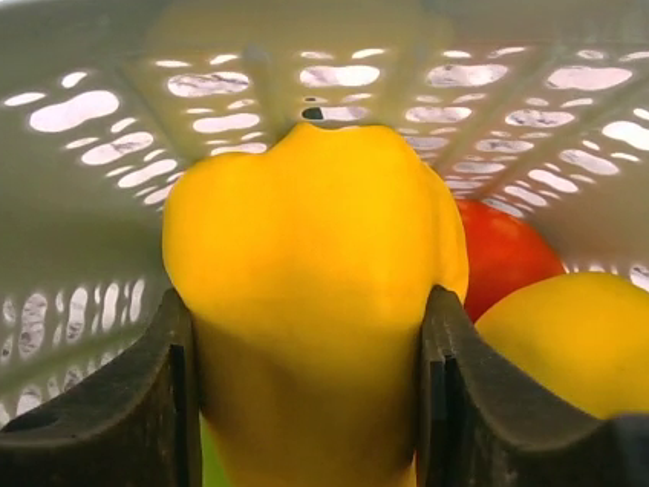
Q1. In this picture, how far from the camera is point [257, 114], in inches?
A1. 4.8

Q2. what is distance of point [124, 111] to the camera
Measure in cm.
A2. 11.4

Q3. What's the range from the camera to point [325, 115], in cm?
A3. 12.4

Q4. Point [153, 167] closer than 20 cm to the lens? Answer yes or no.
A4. Yes.

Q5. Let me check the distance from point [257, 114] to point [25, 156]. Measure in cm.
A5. 4.5

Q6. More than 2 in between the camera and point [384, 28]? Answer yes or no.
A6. Yes.

